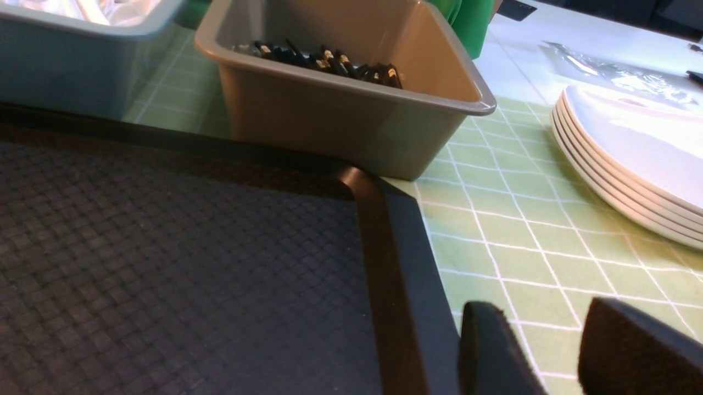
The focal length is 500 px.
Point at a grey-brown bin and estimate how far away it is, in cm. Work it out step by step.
Pixel: (340, 126)
Endpoints: (223, 90), (489, 90)
Apparent span = 489 - 223 = 266 px
Physical span ≈ 20.6 cm
Distance from the camera = focal length · physical span / apparent span = 500 · 20.6 / 266 = 38.7 cm
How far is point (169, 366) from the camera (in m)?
0.234
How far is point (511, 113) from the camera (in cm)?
62.1
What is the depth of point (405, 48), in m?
0.591
